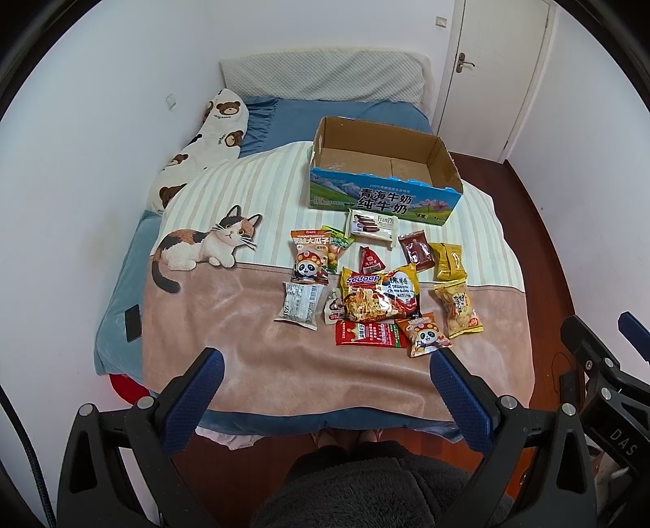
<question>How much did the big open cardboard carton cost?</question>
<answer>The photo can't tell us what the carton cost.</answer>
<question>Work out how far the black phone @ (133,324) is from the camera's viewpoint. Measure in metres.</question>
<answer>About 0.678 m</answer>
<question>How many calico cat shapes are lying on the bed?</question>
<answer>Just one</answer>
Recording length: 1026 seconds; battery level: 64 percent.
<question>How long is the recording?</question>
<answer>The recording is 1026 seconds long.</answer>
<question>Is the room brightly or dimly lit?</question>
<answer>Brightly lit</answer>
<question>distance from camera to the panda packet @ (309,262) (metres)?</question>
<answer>About 0.482 m</answer>
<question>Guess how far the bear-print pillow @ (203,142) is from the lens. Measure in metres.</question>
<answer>About 1.222 m</answer>
